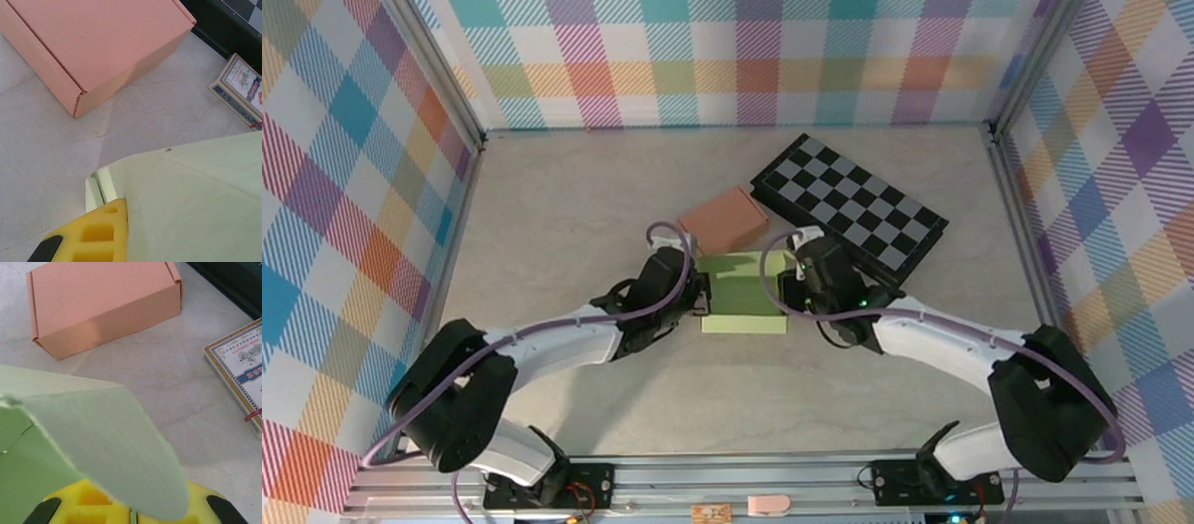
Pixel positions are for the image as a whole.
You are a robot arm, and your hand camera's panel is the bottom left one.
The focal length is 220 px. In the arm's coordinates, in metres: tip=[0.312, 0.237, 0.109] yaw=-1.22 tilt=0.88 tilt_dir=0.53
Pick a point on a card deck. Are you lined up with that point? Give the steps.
Card deck: pixel (261, 374)
Spot straight below the gripper: (157, 479)
Error right in the picture ≈ 0.090 m
Error up in the picture ≈ 0.076 m
Picture right, in the arm's axes = (cos(yaw), sin(yaw)) = (cos(-1.22), sin(-1.22)) = (0.344, -0.939)
Picture up, in the arm's axes = (-sin(yaw), cos(yaw)) = (0.939, 0.344)
Move = error right · picture right + error up · picture up = 0.090 · (0.344, -0.939) + 0.076 · (0.939, 0.344) = (0.102, -0.058) m
Goal = tip + move = (0.312, 0.237) + (0.102, -0.058) = (0.414, 0.179) m
Distance to move = √(0.102² + (-0.058)²) = 0.117 m
Lined up (within 0.02 m)? 0.117 ≥ 0.02, so no
